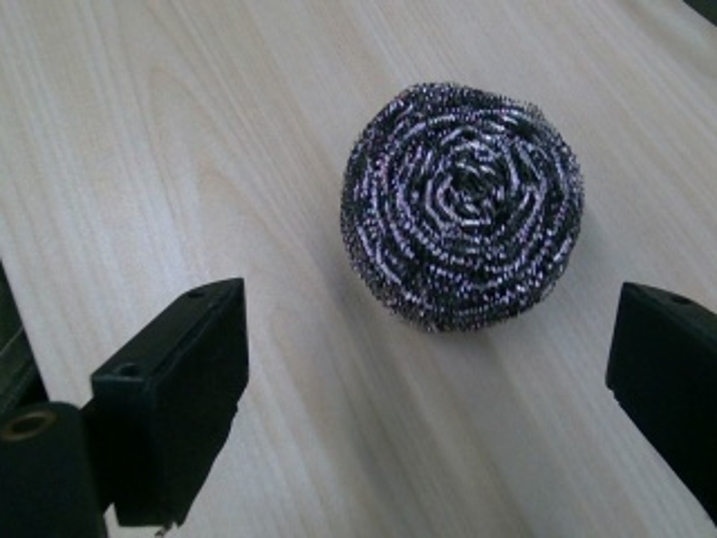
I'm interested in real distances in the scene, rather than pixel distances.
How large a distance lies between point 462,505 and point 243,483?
6.1 cm

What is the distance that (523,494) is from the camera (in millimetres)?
131

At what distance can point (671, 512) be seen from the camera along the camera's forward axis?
127 mm

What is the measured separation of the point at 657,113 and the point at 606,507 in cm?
12.1

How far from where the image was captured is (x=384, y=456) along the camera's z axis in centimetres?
13.6

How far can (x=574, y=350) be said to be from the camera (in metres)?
0.138

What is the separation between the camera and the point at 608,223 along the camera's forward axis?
14.5 centimetres

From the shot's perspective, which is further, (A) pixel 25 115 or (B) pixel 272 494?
(A) pixel 25 115

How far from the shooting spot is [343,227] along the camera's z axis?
0.414 feet

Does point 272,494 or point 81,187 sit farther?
point 81,187

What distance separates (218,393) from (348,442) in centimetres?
6.5

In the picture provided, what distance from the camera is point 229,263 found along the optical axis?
151 millimetres

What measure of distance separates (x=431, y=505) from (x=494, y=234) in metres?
0.077

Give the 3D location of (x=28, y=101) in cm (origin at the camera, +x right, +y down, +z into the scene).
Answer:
(-11.1, -5.6, 16.8)

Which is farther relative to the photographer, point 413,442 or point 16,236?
point 16,236

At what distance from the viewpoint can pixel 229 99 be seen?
6.45 inches

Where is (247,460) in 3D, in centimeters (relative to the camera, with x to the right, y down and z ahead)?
(-3.1, 5.4, 13.9)
